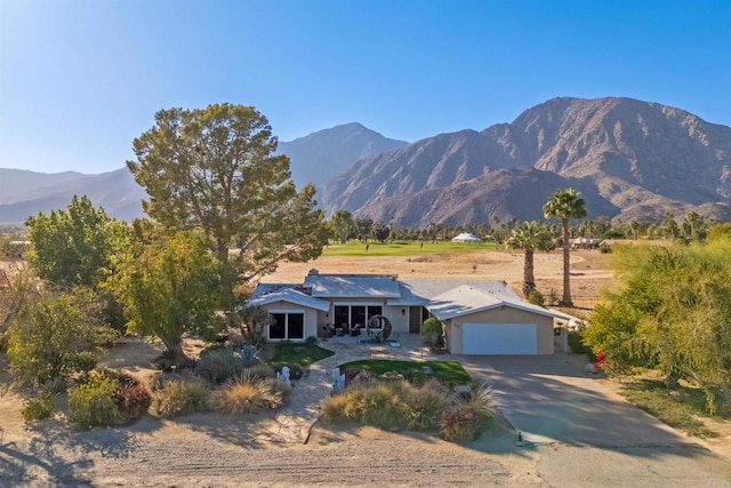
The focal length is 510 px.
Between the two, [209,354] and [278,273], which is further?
[278,273]

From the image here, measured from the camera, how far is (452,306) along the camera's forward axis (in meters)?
24.6

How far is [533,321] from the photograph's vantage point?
75.9 ft

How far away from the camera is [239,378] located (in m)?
17.0

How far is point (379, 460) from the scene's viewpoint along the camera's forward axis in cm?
1206

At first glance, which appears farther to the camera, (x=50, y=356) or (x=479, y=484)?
(x=50, y=356)

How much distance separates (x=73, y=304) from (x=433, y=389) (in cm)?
1295

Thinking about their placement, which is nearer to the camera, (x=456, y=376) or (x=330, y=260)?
(x=456, y=376)

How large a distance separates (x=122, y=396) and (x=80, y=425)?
1472 mm

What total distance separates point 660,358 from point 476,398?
20.6ft

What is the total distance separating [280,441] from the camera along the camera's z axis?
13062mm

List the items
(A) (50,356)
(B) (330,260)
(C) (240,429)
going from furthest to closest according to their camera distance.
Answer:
(B) (330,260), (A) (50,356), (C) (240,429)

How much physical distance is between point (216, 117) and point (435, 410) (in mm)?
21935

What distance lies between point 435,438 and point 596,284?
140 feet

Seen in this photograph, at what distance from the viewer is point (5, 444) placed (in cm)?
1291

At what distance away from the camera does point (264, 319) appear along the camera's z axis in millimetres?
24016

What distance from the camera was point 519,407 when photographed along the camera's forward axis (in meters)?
15.8

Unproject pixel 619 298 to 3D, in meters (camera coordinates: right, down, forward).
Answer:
(9.57, 2.06, 19.11)

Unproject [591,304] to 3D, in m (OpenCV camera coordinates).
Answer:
(16.77, 4.50, 37.72)

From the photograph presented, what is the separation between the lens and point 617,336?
1797 centimetres

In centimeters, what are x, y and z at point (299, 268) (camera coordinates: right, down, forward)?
(-844, 308, 6525)

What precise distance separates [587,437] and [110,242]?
76.1ft

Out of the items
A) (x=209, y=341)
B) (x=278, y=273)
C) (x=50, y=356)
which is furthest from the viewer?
(x=278, y=273)
